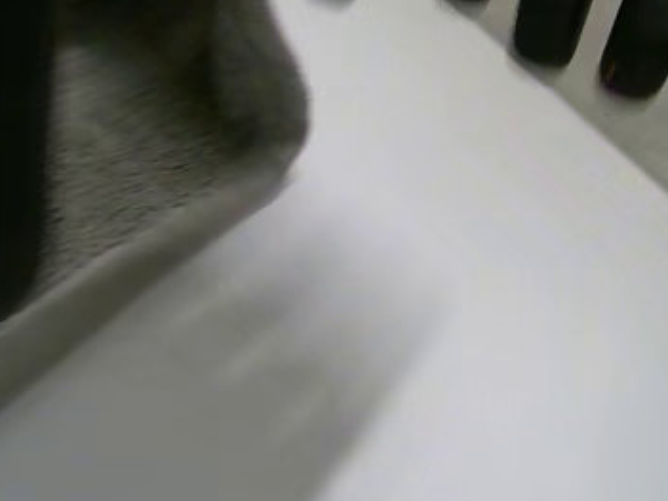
Query: Okay, how far behind the surface at <115, 237> does the surface at <507, 157> sit in centimetres?
Result: Something like 24.7cm.
Query: which one closer to camera, the surface at <65, 204> or the surface at <413, 79>?
Result: The surface at <65, 204>, it seems.
Query: How far does the camera sit from the surface at <516, 372> in centimetres?
Result: About 32.8cm from the camera.
Query: farther from camera: the surface at <261, 490> or the surface at <535, 111>?
Result: The farther one is the surface at <535, 111>.
